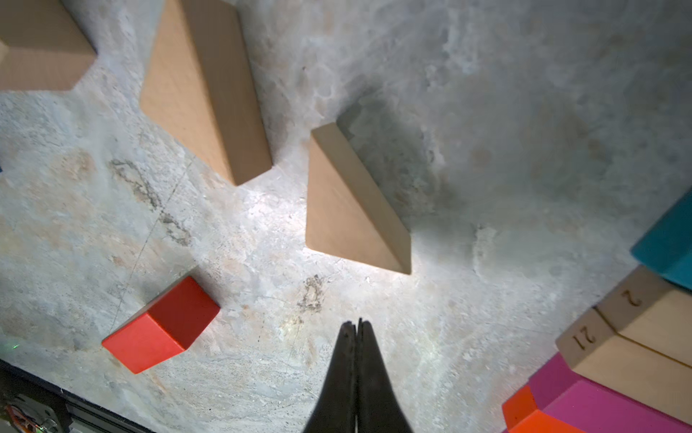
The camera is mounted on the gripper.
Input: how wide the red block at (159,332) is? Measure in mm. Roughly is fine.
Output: roughly 31 millimeters
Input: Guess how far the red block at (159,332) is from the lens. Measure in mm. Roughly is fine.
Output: roughly 131 millimeters
